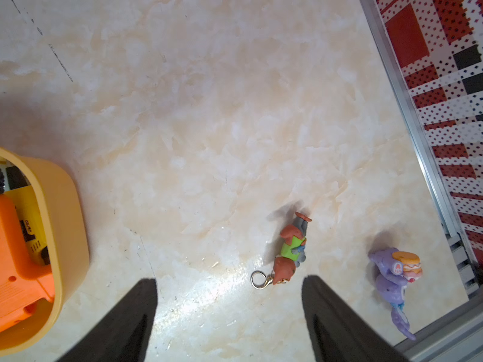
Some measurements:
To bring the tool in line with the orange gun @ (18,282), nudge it left.
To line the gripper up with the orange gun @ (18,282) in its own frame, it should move 18.3 cm to the left and 6.7 cm down.
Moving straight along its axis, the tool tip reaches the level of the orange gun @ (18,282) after 5.7 cm.
